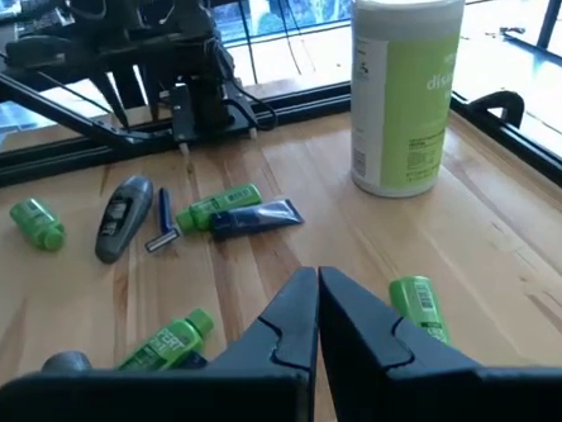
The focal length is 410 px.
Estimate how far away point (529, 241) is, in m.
0.408
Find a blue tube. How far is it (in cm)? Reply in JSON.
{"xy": [244, 221], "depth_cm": 44.6}
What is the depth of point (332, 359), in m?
0.088
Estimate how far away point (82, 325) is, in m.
0.379
